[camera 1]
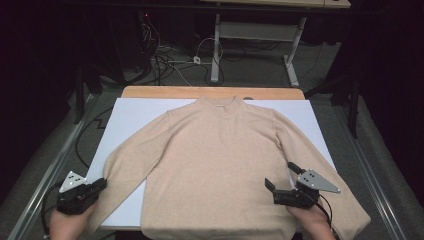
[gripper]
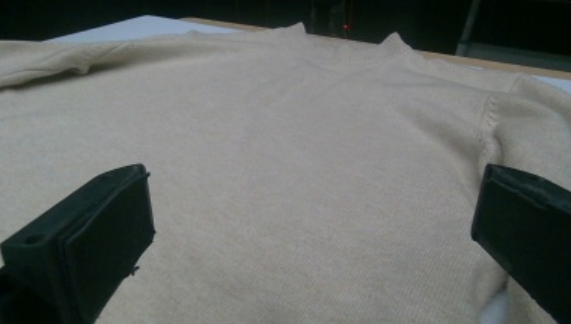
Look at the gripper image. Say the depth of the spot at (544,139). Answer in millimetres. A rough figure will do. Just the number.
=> 182
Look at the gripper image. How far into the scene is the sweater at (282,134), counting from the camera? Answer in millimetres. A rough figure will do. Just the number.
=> 249
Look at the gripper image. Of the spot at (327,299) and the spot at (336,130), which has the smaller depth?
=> spot at (327,299)
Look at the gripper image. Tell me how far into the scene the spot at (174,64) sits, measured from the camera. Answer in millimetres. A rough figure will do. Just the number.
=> 379
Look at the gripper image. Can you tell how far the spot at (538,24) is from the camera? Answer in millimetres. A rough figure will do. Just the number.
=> 1340
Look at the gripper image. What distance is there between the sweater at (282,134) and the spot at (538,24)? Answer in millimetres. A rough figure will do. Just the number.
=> 1601
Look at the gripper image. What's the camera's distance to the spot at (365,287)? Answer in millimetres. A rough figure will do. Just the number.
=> 139
